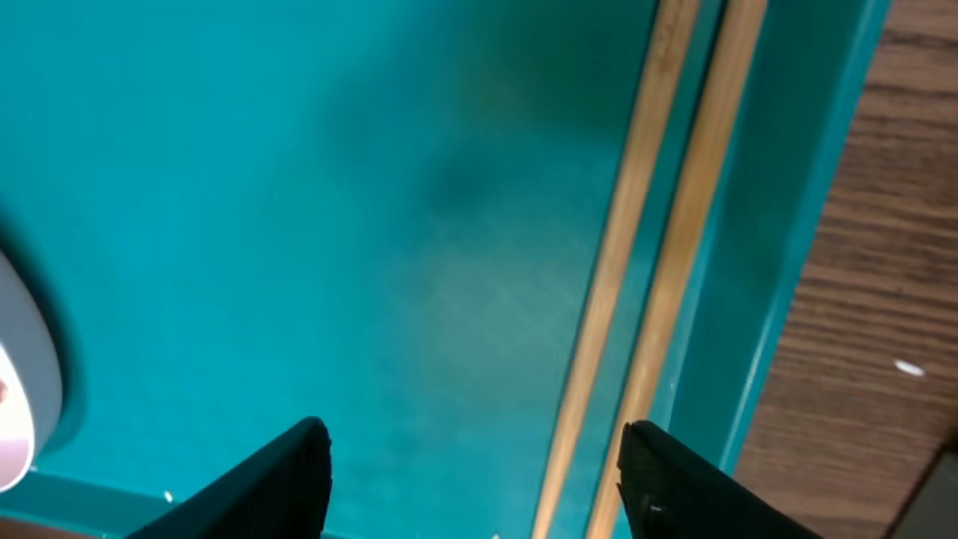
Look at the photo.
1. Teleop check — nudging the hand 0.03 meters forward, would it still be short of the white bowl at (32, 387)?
yes
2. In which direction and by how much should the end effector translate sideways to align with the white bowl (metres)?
left 0.154
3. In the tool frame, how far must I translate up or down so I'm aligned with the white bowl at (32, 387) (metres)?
down 0.037
